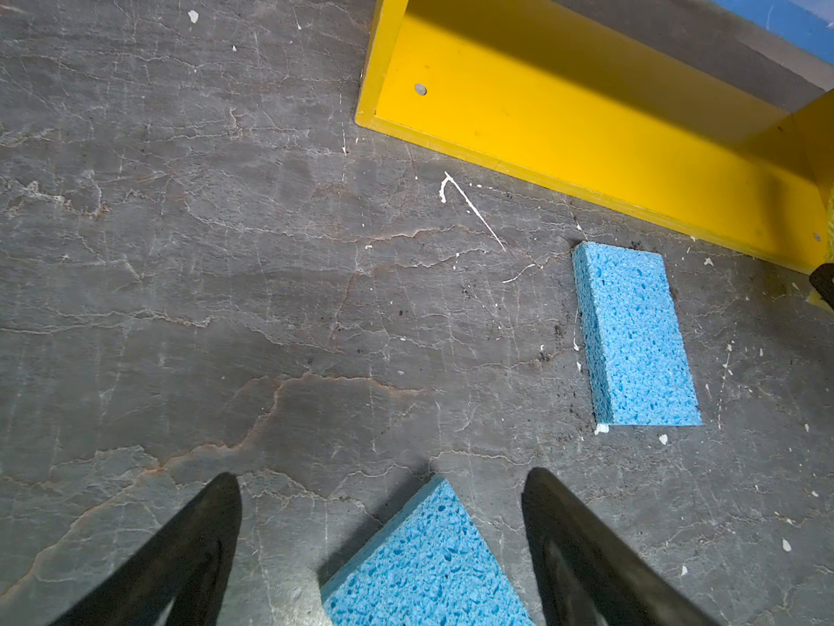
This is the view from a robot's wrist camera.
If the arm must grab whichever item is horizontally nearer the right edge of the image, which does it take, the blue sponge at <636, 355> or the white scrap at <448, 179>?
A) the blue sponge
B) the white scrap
A
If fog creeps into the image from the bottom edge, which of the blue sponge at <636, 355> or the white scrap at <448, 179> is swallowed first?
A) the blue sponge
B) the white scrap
A
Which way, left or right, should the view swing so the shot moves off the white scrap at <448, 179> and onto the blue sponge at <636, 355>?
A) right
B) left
A
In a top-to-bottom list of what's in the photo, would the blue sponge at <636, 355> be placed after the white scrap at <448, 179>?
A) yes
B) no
A
